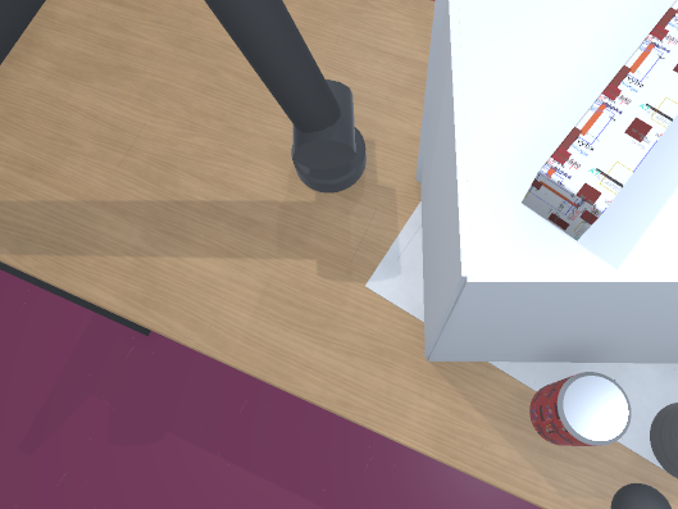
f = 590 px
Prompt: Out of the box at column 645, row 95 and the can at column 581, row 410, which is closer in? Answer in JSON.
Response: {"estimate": "box"}

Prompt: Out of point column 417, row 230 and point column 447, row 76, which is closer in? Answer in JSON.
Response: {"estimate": "point column 447, row 76"}

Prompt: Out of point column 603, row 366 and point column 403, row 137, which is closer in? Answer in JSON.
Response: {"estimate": "point column 603, row 366"}

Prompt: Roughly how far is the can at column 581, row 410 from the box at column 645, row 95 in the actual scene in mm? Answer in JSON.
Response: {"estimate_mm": 320}

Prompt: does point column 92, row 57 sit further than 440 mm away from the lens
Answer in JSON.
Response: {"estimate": true}

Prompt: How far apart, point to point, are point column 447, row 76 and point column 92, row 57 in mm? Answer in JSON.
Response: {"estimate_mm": 637}

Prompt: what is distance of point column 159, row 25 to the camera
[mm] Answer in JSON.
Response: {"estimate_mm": 866}

